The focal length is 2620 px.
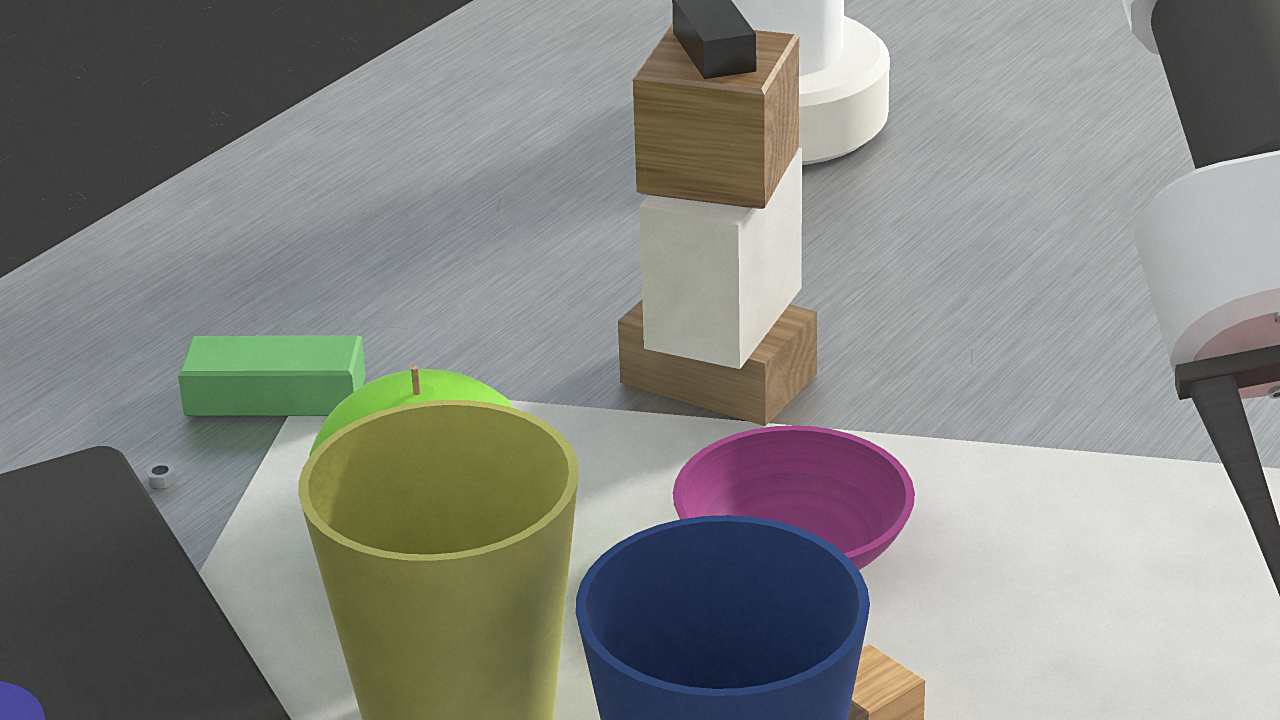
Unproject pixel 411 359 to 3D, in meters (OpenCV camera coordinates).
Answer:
(-0.090, 0.000, 1.034)

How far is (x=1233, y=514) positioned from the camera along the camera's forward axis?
0.929m

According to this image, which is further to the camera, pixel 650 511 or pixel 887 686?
pixel 650 511

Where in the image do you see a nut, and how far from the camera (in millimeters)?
[161,475], 962 millimeters

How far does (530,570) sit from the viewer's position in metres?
0.773

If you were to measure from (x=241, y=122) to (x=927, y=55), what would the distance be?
174.3cm

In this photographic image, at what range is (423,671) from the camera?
0.784 metres

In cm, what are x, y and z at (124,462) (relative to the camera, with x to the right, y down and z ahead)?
(-18.8, 3.7, 95.7)

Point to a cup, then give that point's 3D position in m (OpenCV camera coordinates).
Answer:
[446, 605], at (-0.057, 0.072, 0.766)

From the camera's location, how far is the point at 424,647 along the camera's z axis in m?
0.778

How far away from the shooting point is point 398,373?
0.894 m

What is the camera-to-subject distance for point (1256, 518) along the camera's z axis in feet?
2.310

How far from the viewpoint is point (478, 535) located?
84.2 centimetres

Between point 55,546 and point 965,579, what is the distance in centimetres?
31.6

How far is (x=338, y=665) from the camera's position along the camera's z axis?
2.863 ft

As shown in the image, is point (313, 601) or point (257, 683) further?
point (313, 601)

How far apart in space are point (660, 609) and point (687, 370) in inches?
8.46

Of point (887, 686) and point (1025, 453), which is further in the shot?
point (1025, 453)
